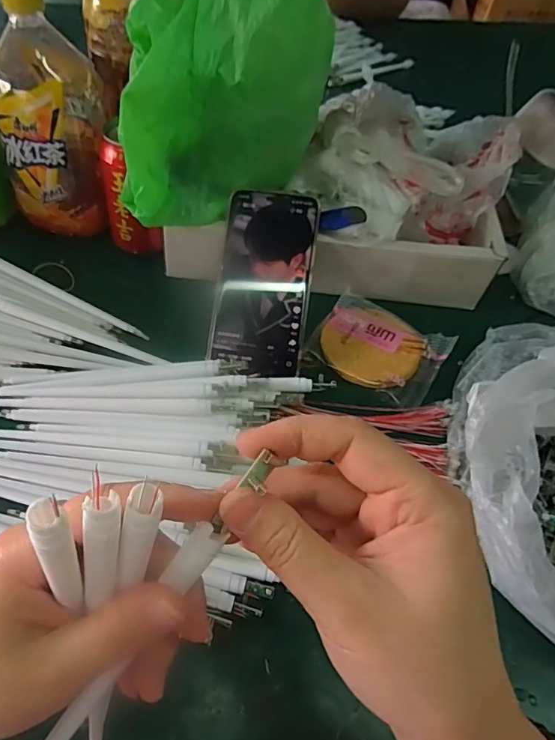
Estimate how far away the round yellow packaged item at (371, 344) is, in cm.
42.8
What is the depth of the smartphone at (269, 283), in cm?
41.3
